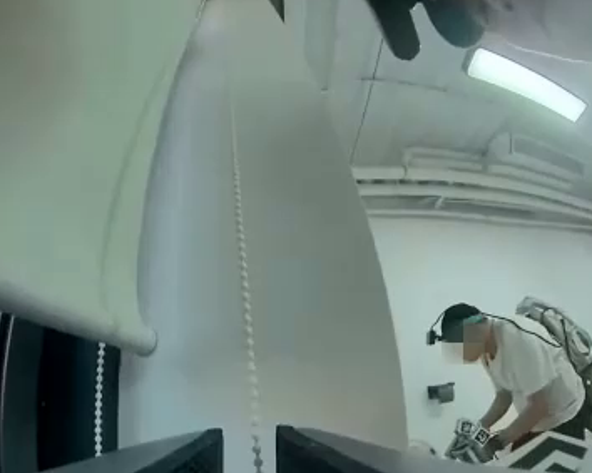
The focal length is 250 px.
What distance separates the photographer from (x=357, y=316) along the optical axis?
0.191 metres

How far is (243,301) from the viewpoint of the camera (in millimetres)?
190

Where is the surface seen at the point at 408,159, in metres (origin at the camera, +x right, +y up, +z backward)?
(0.780, 0.550, -1.790)

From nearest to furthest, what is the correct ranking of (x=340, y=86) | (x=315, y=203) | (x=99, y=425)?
1. (x=99, y=425)
2. (x=315, y=203)
3. (x=340, y=86)

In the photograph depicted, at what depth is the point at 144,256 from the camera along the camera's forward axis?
8.18 inches

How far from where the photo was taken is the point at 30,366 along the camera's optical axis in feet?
0.303

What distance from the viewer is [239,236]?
22.2 cm

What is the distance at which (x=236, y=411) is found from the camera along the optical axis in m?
0.144

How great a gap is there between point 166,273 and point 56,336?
10.5 centimetres

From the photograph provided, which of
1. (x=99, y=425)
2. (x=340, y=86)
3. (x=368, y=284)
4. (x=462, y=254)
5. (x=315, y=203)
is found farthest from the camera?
(x=462, y=254)

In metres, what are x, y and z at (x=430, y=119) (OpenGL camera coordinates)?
(0.988, 0.885, -1.834)

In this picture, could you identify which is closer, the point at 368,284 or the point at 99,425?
the point at 99,425

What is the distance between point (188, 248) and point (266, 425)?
0.163 metres

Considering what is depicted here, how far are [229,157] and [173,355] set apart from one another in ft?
0.697

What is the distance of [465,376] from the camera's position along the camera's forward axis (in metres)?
1.550

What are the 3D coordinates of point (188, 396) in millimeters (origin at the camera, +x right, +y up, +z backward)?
(-76, -114, -145)

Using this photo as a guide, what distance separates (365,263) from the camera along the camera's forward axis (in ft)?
0.712

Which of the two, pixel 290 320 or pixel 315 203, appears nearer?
pixel 290 320

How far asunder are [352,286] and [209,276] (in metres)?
0.117

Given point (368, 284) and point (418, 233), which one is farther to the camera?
point (418, 233)

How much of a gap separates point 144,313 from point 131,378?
56mm

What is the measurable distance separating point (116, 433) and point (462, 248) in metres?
2.608

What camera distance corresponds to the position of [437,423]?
53.17 inches
